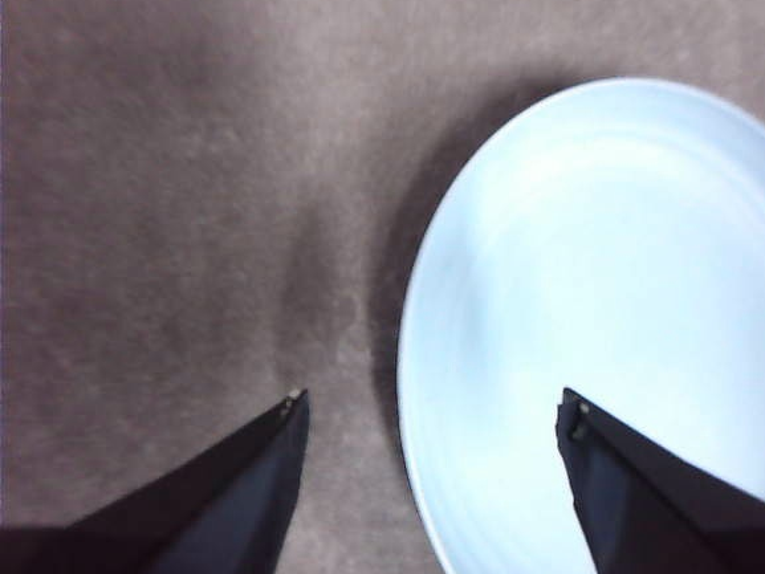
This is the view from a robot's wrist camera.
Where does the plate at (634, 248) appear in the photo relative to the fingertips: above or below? above
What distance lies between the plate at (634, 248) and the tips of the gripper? 4.9 inches
